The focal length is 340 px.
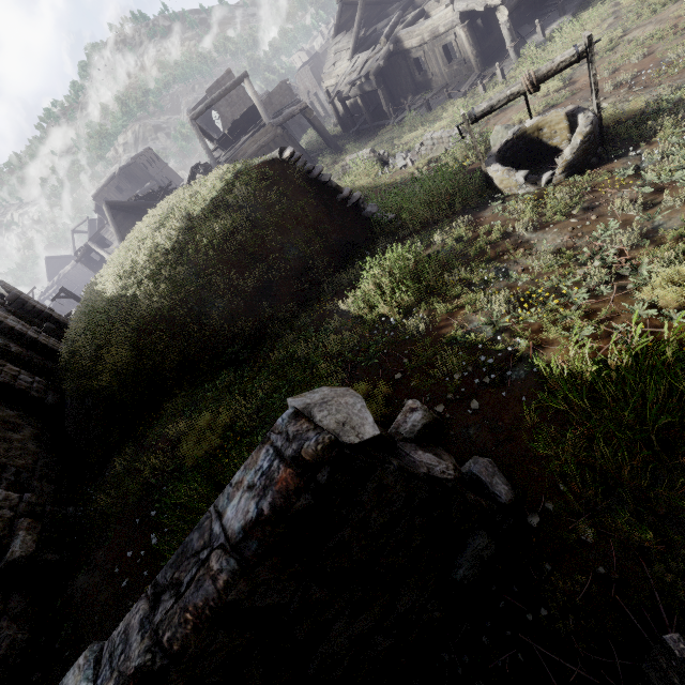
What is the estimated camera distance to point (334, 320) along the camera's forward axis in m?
6.64

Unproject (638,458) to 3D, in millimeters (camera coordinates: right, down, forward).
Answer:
(2265, 889, 2621)

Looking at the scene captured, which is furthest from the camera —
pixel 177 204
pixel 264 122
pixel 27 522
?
pixel 264 122

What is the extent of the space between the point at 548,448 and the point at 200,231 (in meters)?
7.23

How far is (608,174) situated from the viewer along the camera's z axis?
6.00 m

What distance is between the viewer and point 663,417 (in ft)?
7.56

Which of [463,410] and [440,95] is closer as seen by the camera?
[463,410]

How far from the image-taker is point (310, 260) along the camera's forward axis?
7.50m

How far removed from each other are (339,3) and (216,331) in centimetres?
3148

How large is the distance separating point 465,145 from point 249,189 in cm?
669

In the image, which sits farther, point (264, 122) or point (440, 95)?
point (264, 122)

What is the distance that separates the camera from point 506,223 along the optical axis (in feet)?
20.5

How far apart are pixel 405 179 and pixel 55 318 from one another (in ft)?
54.8

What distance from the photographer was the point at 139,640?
1.37 m

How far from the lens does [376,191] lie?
1223 cm

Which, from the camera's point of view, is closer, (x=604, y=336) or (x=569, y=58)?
(x=604, y=336)

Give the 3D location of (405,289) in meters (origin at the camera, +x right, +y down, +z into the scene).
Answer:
(1.01, -0.85, 5.52)

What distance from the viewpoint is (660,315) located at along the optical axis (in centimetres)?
370

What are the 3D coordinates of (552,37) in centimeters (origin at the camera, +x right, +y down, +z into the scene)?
(941, -1362, 1532)

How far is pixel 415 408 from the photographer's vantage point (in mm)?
2303

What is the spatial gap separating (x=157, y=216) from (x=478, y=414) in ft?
28.2

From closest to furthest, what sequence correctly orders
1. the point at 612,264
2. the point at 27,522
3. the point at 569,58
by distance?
the point at 612,264 → the point at 27,522 → the point at 569,58

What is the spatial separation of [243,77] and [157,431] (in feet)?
85.7
